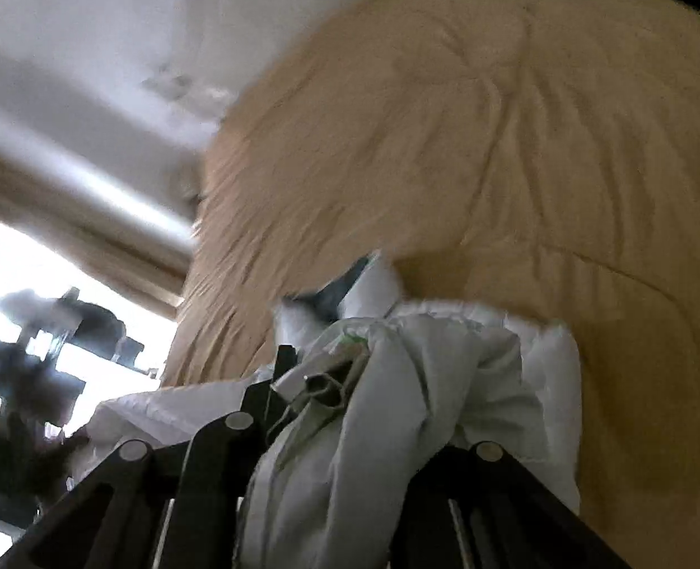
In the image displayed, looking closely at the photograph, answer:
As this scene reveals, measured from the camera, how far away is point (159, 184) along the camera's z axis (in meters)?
1.649

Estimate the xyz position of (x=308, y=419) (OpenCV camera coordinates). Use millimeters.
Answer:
(-9, 31, 76)

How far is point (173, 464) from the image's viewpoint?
0.219ft

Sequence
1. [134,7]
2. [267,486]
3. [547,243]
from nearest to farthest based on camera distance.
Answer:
[267,486] → [547,243] → [134,7]

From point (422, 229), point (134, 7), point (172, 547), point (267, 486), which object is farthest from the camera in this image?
point (134, 7)

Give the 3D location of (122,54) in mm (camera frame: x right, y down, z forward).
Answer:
(-964, -1027, 1006)

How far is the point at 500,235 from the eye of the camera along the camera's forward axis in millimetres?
284

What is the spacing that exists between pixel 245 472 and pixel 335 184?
18.81 inches

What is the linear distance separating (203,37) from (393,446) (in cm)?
148.9

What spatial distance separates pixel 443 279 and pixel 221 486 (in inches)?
11.02

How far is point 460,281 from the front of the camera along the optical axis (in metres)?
0.299

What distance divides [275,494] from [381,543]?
0.027m

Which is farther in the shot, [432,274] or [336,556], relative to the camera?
[432,274]

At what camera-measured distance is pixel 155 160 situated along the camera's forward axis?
1.541 m

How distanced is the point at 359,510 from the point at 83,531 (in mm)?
58

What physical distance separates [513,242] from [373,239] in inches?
6.77

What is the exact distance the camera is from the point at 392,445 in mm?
69

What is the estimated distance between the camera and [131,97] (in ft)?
3.973

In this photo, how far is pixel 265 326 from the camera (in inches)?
19.13

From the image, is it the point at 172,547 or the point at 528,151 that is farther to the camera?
the point at 528,151

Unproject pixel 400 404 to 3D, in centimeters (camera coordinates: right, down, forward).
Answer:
(1.2, 2.7, 7.4)

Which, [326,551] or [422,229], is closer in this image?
[326,551]

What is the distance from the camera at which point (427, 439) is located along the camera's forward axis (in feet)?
0.242
